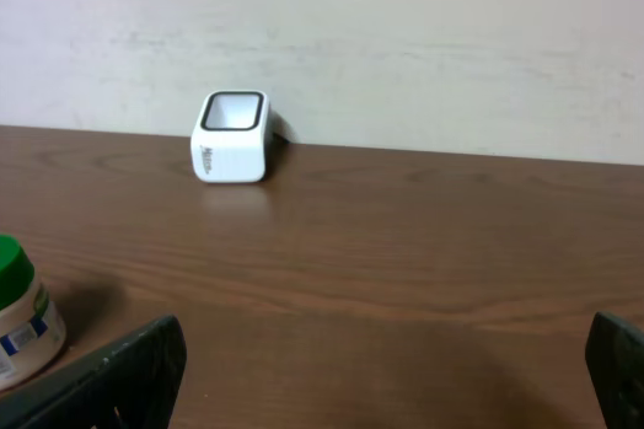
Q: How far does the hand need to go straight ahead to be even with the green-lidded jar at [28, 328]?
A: Approximately 12 centimeters.
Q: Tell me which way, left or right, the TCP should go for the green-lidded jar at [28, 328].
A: It's left for the green-lidded jar at [28, 328].
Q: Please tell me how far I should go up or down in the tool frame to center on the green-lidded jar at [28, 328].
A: You'd move 11 centimeters down.
